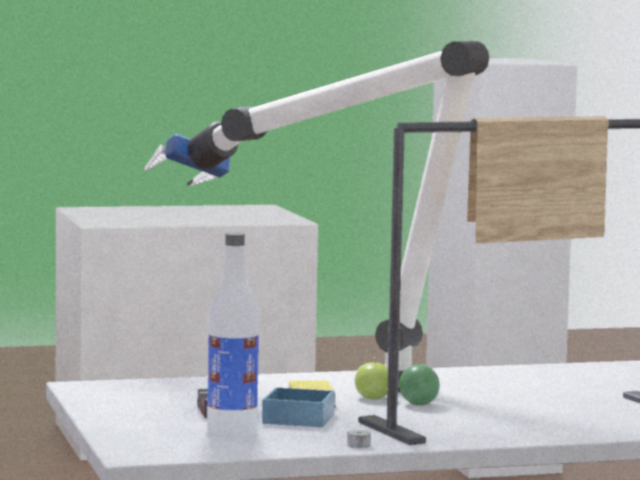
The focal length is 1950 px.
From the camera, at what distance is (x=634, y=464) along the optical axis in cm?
577.1

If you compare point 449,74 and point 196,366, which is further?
point 196,366

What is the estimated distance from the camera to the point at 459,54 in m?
3.117

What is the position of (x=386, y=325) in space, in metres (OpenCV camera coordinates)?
(0.111, 0.143, 3.246)

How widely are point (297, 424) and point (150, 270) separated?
2716 millimetres

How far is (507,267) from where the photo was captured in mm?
5507

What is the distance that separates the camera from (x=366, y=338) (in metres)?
7.740

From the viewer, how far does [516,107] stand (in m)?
5.451

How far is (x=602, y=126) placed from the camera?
304.2cm

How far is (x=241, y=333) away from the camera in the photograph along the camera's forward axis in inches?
113.76

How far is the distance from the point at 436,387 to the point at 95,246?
2621mm

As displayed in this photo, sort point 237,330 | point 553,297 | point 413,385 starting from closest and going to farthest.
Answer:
point 237,330, point 413,385, point 553,297

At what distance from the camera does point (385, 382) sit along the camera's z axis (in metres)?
3.165

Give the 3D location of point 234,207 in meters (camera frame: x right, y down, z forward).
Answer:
(-0.270, -0.103, 6.153)

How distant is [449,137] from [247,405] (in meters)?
0.579

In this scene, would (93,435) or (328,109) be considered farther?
(328,109)

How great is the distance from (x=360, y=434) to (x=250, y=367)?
195 millimetres
